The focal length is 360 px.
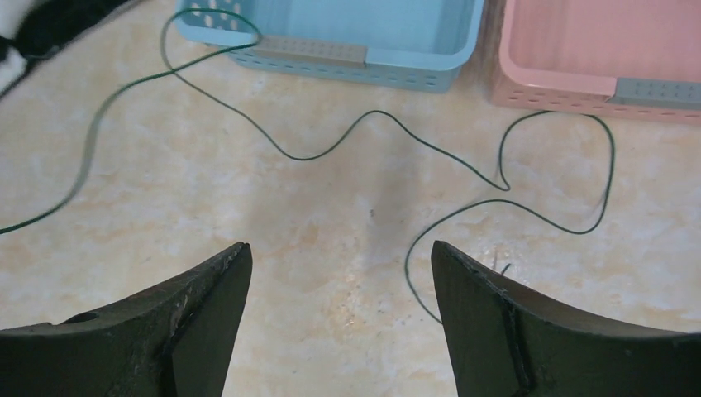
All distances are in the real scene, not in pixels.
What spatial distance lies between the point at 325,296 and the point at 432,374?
108 millimetres

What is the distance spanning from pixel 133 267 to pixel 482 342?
1.147 feet

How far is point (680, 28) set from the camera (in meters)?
0.27

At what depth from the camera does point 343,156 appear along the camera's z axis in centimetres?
31.2

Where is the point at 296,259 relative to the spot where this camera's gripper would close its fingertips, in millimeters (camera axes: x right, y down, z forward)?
(-44, 31, 166)

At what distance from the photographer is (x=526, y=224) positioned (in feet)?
0.93

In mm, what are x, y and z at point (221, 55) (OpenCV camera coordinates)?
(-123, -139, 340)

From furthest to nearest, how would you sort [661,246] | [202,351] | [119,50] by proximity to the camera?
[119,50] → [661,246] → [202,351]

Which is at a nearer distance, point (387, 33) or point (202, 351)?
point (202, 351)

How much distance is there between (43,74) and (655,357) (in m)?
0.52

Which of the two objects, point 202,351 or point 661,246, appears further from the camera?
point 661,246

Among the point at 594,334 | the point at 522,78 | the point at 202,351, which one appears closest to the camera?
the point at 594,334

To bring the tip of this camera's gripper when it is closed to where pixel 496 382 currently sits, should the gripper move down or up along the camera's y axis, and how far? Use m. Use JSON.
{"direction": "down", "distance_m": 0.024}

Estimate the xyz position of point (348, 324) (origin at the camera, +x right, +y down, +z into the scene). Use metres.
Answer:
(-0.002, 0.105, 0.303)

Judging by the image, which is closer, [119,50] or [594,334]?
[594,334]

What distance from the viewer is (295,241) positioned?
316mm

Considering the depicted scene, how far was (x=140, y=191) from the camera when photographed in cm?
34.7

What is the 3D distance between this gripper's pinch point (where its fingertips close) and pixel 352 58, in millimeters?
137

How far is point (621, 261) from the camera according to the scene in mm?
269

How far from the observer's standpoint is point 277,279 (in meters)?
0.32

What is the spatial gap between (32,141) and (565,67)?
51.8 cm

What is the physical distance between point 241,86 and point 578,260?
1.060ft

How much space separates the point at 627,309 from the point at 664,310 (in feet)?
0.08

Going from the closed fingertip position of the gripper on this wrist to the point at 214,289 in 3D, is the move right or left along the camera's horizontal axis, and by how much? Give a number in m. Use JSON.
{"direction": "left", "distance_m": 0.037}

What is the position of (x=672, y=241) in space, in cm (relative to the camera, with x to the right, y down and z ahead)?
(24.0, 3.0, 26.4)

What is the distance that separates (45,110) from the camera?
373 millimetres

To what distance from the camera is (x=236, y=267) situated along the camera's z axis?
0.420 feet
